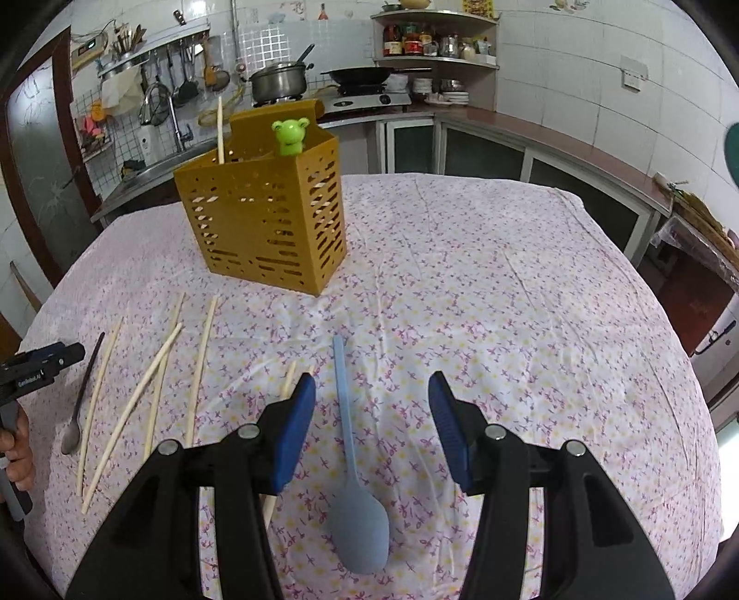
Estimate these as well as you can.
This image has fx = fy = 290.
1. From where this photo was taken, how far away is the gold slotted holder @ column 263, row 221, in inches? Digits only.
8.8
2. What is the true 3D distance from the light blue spoon @ column 360, row 527 to the green frog-topped utensil @ column 289, row 136, in inches? Digits only.
9.4
3. Does the light blue spoon @ column 360, row 527 appear closer to the camera than the point at column 257, row 372 in this picture? Return a boolean.
true
4. Find the depth of the green frog-topped utensil @ column 289, row 136. In inches, please. Digits only.
6.1
5. Measure the gold slotted holder @ column 263, row 221 to the point at column 395, row 410, straight line. In inches, please. Digits only.
7.2
6. Am I right that the point at column 515, row 524 is closer to the camera than the point at column 465, row 261, or not? Return a boolean.
true
7. Out of the point at column 348, row 92 and the point at column 178, row 355, which one is the farther away?
point at column 348, row 92
8. Roughly how far is the point at column 585, row 289 from the point at column 348, row 92 in the actual scene, in inches? Digits only.
52.6
